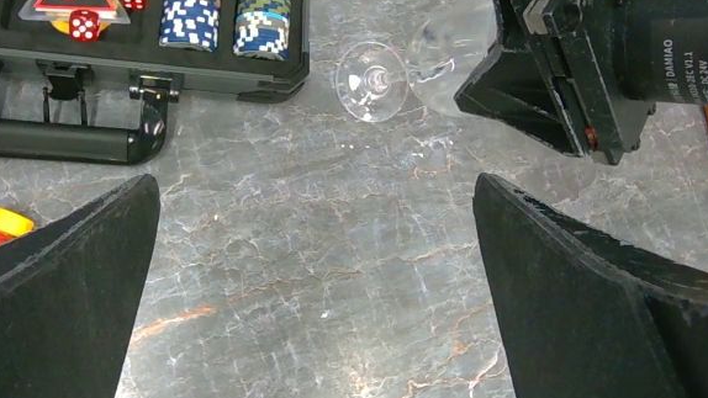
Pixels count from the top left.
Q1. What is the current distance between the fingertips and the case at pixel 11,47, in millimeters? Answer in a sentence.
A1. Measured from the fingertips, the case at pixel 11,47 is 294 mm away.

